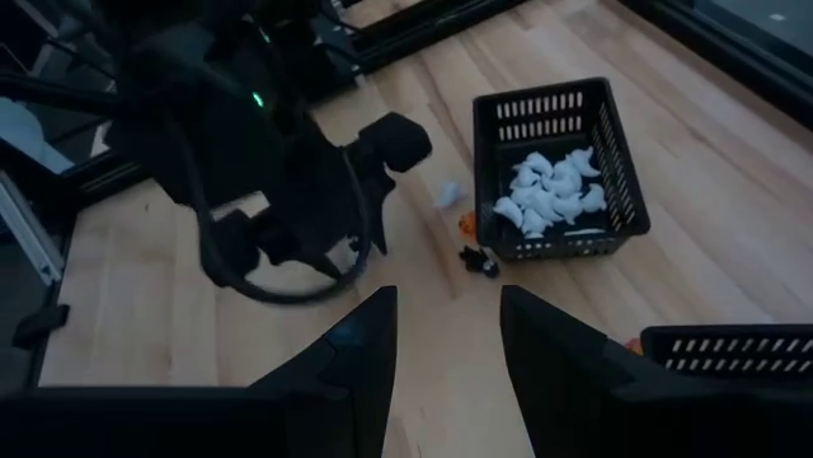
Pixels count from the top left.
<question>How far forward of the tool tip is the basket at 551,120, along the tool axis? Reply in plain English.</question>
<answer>About 293 millimetres, forward only.</answer>
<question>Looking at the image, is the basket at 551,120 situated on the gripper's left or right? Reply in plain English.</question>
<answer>Pretty sure it's right.</answer>
